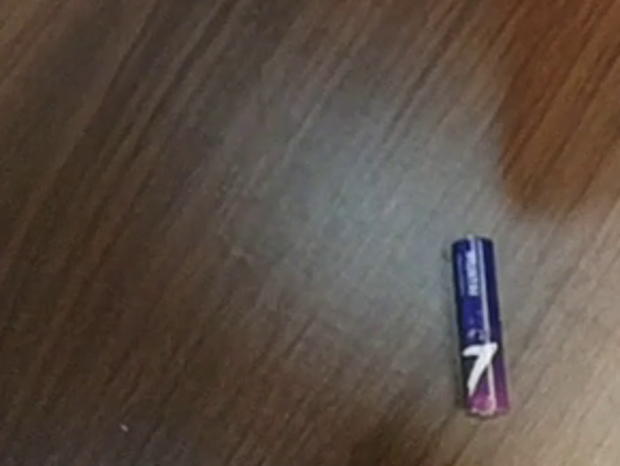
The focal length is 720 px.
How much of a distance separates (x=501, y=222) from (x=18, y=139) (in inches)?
5.58

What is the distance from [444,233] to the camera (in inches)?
7.06

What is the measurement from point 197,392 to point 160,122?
74mm

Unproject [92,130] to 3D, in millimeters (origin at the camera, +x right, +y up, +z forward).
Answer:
(-63, 28, 200)

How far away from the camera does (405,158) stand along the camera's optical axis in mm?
184

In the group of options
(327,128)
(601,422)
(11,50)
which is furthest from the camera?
(11,50)

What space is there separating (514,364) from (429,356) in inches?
0.84

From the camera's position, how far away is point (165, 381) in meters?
0.18

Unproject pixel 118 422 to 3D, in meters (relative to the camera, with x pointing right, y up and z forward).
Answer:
(-0.052, -0.050, 0.183)

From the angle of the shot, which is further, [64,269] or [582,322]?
[64,269]

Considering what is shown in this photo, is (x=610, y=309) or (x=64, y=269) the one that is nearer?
(x=610, y=309)

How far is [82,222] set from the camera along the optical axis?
7.69 inches

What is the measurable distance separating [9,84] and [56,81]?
0.057 ft

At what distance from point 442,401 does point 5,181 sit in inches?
5.44

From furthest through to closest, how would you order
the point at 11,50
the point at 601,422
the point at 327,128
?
the point at 11,50 > the point at 327,128 > the point at 601,422

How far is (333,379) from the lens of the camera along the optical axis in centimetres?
17.7

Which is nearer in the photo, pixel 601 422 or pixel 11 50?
pixel 601 422

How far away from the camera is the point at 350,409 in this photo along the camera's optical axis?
0.17 meters

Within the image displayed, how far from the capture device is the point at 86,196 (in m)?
0.20

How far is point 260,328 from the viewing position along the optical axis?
182 mm

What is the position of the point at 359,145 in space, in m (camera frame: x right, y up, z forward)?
(0.013, 0.023, 0.187)

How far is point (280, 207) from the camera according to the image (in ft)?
0.61

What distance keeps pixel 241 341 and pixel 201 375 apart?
0.01 metres
